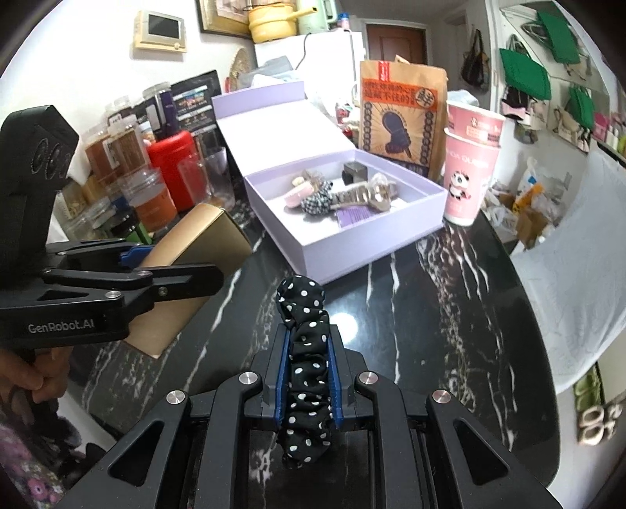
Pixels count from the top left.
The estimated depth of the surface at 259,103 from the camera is 45.1 centimeters.
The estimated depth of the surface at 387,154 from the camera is 39.0 centimeters.
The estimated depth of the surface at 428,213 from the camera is 27.7 centimeters.
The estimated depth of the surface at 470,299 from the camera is 21.7 centimeters.
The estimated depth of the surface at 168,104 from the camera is 31.3 centimeters.
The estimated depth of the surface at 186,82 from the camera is 36.7 centimeters.
